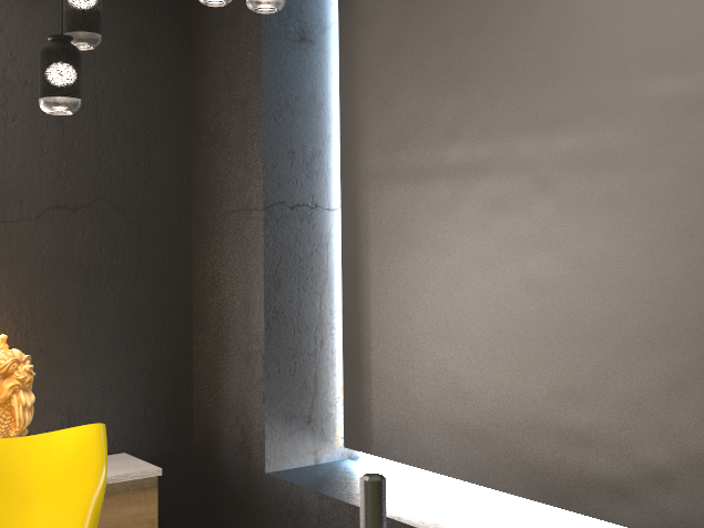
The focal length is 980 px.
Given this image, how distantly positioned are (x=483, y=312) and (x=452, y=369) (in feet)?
1.02

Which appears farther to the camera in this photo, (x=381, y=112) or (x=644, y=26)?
(x=381, y=112)

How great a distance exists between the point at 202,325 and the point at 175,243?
443 millimetres

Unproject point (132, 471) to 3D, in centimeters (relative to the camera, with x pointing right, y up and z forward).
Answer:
(-99, -93, 446)

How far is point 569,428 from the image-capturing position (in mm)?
3733

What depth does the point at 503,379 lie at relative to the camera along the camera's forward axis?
3.98 metres

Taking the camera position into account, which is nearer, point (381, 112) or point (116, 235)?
point (381, 112)

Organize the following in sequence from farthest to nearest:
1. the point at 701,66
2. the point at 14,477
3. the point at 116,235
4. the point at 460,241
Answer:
the point at 116,235, the point at 460,241, the point at 14,477, the point at 701,66

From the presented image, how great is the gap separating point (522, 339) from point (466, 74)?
1.11 meters

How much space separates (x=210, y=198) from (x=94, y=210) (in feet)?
1.90

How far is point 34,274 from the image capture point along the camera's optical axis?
457 centimetres

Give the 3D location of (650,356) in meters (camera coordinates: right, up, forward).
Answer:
(1.01, -0.31, 3.45)

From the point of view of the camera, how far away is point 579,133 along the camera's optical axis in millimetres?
3635

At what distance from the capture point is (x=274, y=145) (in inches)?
180

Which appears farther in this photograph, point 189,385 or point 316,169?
point 189,385

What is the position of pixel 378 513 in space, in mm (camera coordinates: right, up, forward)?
(18, -179, 729)

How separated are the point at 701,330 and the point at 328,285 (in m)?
1.94

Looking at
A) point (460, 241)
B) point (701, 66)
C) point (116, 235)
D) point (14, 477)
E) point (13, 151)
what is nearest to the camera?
point (701, 66)

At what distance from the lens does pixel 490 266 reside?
4.01 metres

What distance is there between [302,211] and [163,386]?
118 cm

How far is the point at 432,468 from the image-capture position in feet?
14.2

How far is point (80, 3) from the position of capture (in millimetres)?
3056

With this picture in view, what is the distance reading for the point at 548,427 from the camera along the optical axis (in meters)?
3.81
